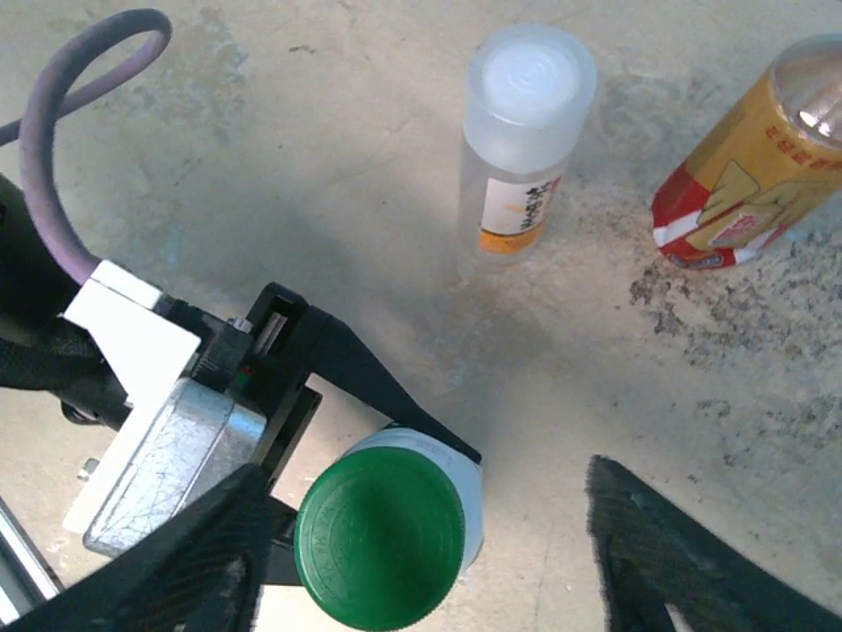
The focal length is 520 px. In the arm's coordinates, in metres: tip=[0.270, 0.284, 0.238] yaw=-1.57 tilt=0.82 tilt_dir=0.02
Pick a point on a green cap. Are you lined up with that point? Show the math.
Green cap: pixel (382, 519)
Where the gripper would land if lowered vertically: (431, 489)
Offset right in the image: about -0.012 m
Offset up in the image: about -0.007 m
Image right, in the arm's axes = (cos(yaw), sin(yaw)) = (cos(-1.57), sin(-1.57)) = (0.001, -1.000)
Image up, in the arm's axes = (-sin(yaw), cos(yaw)) = (1.000, 0.001)
Move = offset right * image right + offset up * image up = -0.012 * (0.001, -1.000) + (-0.007) * (1.000, 0.001) = (-0.007, 0.012) m
Target = tip + move = (0.270, 0.284) + (-0.007, 0.012) = (0.263, 0.296) m
Distance to move = sqrt((-0.007)^2 + 0.012^2) = 0.014 m
Lined up (within 0.02 m)? 0.014 < 0.02, so yes
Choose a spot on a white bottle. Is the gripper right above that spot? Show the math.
White bottle: pixel (533, 73)
Where the gripper would land if lowered vertically: (431, 489)
Offset right in the image: about 0.044 m
Offset up in the image: about 0.171 m
Image right, in the arm's axes = (cos(yaw), sin(yaw)) = (cos(-1.57), sin(-1.57)) = (0.001, -1.000)
Image up, in the arm's axes = (-sin(yaw), cos(yaw)) = (1.000, 0.001)
Move = offset right * image right + offset up * image up = 0.044 * (0.001, -1.000) + 0.171 * (1.000, 0.001) = (0.171, -0.044) m
Target = tip + move = (0.270, 0.284) + (0.171, -0.044) = (0.441, 0.240) m
Distance to move = sqrt(0.171^2 + (-0.044)^2) = 0.177 m
Lined up (within 0.02 m)? 0.177 >= 0.02, so no
